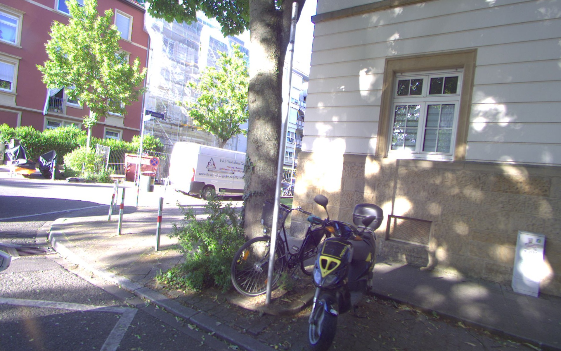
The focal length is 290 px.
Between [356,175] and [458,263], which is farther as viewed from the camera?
[356,175]

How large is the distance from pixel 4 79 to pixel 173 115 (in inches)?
495

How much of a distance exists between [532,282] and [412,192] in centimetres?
219

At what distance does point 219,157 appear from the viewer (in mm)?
13518

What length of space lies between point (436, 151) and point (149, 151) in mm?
20626

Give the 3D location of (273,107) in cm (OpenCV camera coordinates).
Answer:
(-12, -101, 399)

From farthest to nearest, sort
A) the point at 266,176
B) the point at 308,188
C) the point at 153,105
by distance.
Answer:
the point at 153,105 > the point at 308,188 > the point at 266,176

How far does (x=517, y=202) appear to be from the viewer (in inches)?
189

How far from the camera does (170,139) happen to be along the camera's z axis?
29.5 metres

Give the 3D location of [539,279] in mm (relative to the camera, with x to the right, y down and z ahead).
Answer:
(3963, 1413, 4428)

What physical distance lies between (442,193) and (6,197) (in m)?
11.5

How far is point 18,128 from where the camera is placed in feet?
68.1

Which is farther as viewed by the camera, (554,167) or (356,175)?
(356,175)

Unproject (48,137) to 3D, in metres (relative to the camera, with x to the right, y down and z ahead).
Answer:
(-15.26, -2.89, 18.84)

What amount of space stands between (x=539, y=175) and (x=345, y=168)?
3.24m

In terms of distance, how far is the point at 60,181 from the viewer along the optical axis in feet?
47.4

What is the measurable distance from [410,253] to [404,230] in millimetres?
464

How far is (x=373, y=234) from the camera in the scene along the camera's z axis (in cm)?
376

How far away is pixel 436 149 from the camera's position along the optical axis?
223 inches

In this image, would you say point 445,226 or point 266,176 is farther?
point 445,226

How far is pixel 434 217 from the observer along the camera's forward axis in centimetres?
541

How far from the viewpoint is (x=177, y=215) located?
8343mm

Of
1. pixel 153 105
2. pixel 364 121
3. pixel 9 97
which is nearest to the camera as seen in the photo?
pixel 364 121
